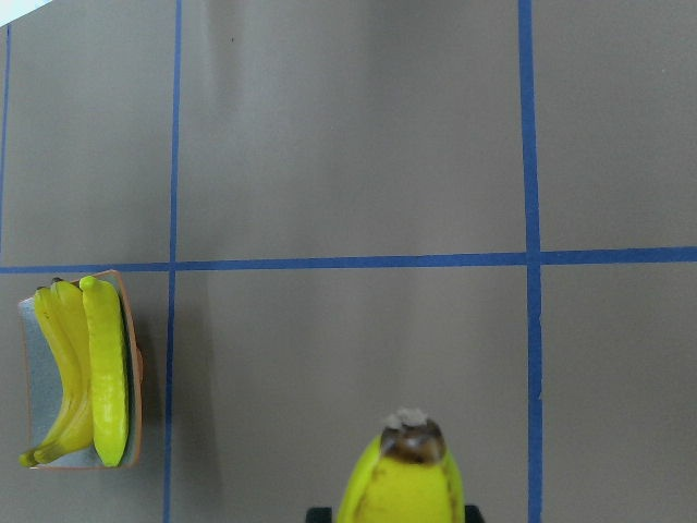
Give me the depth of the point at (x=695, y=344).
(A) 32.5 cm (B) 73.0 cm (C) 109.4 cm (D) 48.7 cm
(A)
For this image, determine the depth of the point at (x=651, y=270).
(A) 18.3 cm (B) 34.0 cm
(B)
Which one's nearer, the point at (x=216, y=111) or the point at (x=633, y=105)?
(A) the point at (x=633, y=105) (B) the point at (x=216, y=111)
(A)
